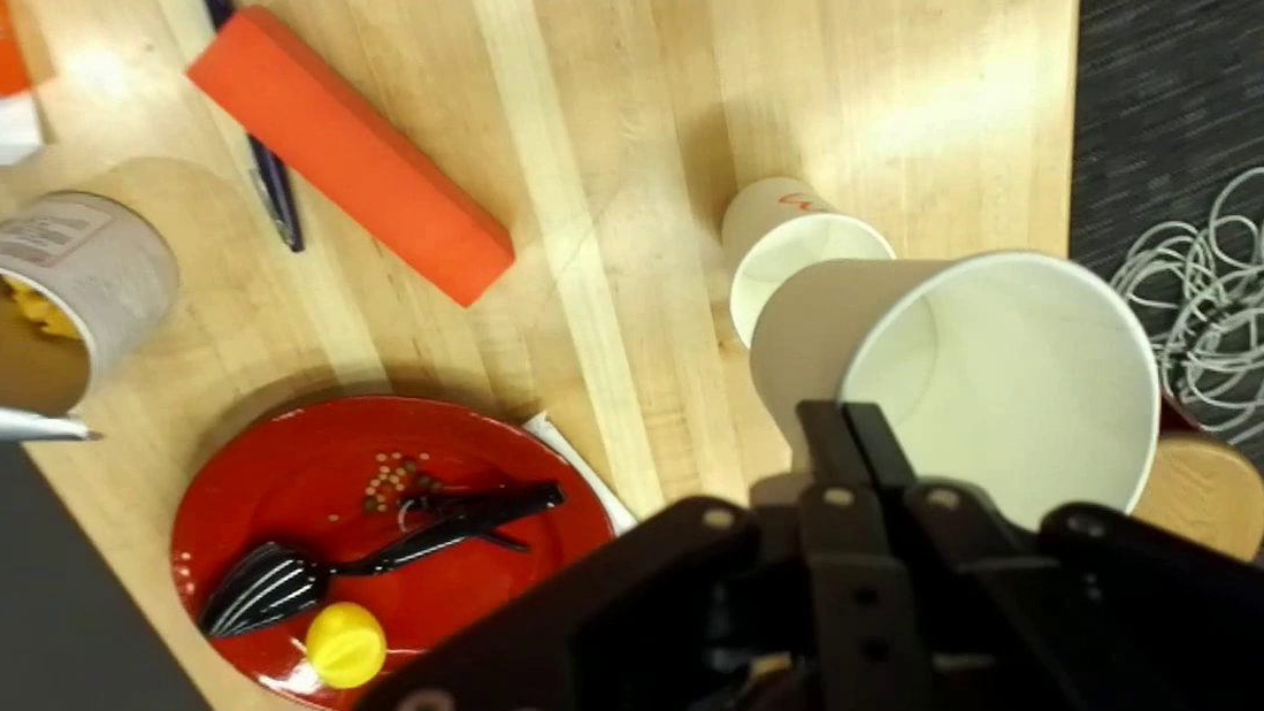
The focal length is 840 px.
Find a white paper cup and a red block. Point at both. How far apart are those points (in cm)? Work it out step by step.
White paper cup: pixel (1020, 381), depth: about 22.5 cm
Red block: pixel (352, 157), depth: about 36.4 cm
Difference across the image: about 25.2 cm
Depth difference = 36.4 - 22.5 = 13.9 cm
Total distance = sqrt(difference across the image^2 + depth difference^2) = sqrt(25.2^2 + 13.9^2) = 28.8 cm
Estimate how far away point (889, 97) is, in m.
0.42
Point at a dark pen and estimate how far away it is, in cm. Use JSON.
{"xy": [276, 191], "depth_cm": 40.1}
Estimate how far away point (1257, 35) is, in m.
1.50
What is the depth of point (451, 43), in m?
0.39
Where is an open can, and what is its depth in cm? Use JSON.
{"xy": [124, 252], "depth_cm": 38.5}
